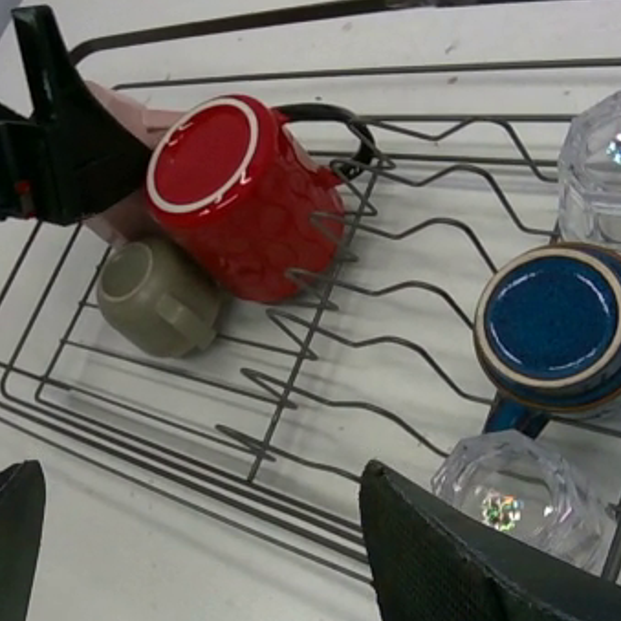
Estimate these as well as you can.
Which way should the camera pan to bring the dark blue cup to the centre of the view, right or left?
right
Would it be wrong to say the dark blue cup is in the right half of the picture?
no
